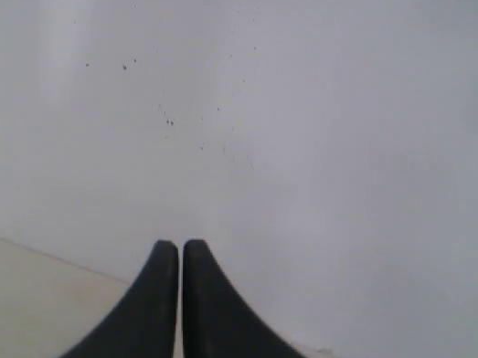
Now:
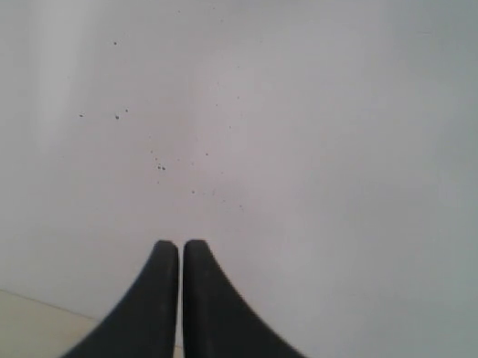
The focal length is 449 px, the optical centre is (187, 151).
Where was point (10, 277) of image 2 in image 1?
[15, 228]
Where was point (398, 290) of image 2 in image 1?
[412, 257]
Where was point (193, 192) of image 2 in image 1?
[202, 149]
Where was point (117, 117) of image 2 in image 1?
[124, 67]
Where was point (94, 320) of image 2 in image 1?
[98, 273]
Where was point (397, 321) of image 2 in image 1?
[409, 287]
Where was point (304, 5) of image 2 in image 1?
out of view
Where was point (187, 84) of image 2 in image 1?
[201, 33]
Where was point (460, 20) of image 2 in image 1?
out of view
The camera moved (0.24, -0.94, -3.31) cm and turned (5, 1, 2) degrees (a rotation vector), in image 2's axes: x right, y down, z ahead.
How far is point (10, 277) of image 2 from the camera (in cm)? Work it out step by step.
In image 1: (15, 228)
Lens distortion: small
With the camera's turn undone = (15, 228) rotated by (-5, -1, -2) degrees = (6, 276)
Shift in x = 6 - 10 = -4 px, too small to triangulate
Estimated depth ~ 96.9 cm
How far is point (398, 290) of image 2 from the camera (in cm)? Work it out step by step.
In image 1: (412, 257)
Lens distortion: small
With the camera's turn undone = (412, 257) rotated by (-5, -1, -2) degrees = (412, 290)
Shift in x = 412 - 398 = 14 px
Pixels from centre = 412 - 187 = 225 px
Depth = (focal length * move right - pixels from centre * move ahead) / shift = (449 * 0.24 - 225 * (-3.31)) / 14 = (107.76 - (-744.75)) / 14 = 852.51 / 14 = 60.9 cm
